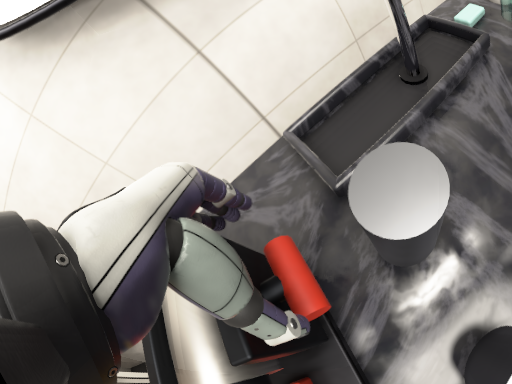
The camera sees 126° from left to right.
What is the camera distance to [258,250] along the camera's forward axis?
15.24 inches

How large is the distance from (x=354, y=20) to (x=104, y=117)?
0.617m

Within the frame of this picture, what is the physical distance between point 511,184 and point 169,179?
0.380 meters

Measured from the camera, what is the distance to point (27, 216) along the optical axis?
16.90 inches

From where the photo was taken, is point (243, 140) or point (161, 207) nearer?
point (161, 207)

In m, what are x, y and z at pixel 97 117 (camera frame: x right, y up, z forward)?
(-0.327, 0.154, 0.386)

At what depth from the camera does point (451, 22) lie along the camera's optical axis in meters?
0.273

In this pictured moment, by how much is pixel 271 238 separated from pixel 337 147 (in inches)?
7.57

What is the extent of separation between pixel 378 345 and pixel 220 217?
241 mm

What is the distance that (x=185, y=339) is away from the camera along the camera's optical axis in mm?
163

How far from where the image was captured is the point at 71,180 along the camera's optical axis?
17.34 inches

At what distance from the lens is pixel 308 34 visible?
0.428 m

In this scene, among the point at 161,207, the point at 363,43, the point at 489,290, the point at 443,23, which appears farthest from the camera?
the point at 363,43

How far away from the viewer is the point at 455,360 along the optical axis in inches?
5.54

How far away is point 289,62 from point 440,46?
34.9 cm

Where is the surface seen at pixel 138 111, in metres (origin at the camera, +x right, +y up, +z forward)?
(-0.242, 0.166, 0.418)

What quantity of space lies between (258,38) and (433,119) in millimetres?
363

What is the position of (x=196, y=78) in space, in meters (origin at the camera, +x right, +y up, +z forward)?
(-0.120, 0.229, 0.421)

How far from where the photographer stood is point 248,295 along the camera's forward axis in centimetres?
9.2

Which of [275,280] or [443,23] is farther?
[443,23]

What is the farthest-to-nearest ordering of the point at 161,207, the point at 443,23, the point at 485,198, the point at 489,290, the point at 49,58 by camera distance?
the point at 443,23 → the point at 49,58 → the point at 485,198 → the point at 489,290 → the point at 161,207

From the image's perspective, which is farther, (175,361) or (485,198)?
(485,198)

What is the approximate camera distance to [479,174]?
0.210 m
